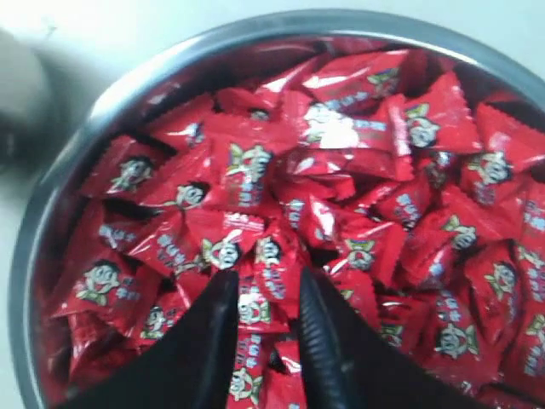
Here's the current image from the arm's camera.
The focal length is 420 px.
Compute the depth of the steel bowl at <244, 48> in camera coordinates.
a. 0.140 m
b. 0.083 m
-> a
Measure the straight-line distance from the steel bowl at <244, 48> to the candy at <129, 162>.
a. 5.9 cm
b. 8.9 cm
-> a
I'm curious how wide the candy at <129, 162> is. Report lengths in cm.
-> 1.7 cm.
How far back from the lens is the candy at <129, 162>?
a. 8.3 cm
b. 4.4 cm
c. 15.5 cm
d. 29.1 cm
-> c
